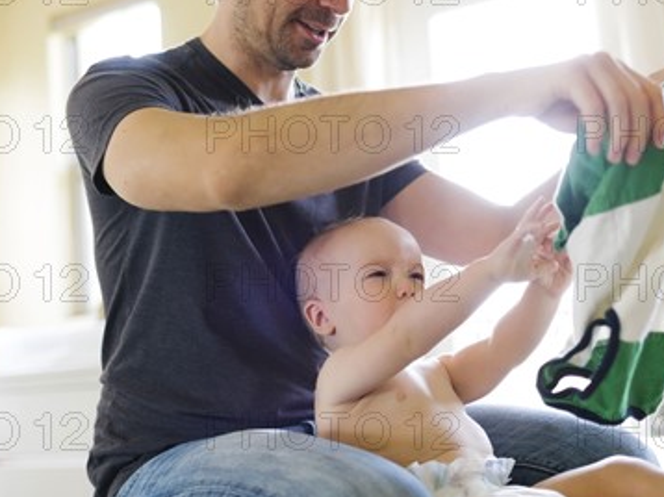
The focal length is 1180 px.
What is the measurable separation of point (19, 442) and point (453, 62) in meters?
1.75

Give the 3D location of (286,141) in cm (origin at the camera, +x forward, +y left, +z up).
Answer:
(110, 4, 10)

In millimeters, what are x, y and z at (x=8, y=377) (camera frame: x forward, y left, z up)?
(3548, 959, -382)

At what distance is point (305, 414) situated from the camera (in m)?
1.35

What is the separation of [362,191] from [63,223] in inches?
121

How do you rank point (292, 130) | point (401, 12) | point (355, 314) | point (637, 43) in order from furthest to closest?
point (401, 12) → point (637, 43) → point (355, 314) → point (292, 130)

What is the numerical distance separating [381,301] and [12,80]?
12.2ft

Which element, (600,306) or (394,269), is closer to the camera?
(600,306)

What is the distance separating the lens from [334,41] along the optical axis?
3.59 m

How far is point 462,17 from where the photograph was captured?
3625 millimetres

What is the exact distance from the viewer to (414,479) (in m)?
1.07

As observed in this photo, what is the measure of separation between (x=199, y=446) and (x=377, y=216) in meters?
0.59

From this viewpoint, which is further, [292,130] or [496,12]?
[496,12]

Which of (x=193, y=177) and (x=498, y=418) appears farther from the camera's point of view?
(x=498, y=418)

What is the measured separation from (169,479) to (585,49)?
2492 mm

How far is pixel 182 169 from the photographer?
1133 mm

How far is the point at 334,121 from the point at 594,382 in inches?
13.7

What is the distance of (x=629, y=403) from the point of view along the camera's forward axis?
3.68ft

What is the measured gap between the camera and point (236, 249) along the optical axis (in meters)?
1.37

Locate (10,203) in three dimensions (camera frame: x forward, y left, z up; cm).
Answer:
(473, 127, 18)

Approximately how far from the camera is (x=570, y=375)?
1.11m

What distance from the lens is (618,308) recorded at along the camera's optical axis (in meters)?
1.10

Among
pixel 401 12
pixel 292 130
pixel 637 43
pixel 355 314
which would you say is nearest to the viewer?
pixel 292 130
